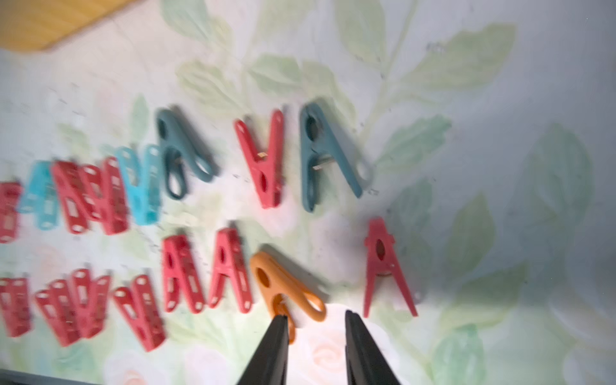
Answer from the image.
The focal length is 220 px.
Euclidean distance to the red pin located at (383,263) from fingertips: 5.3 cm
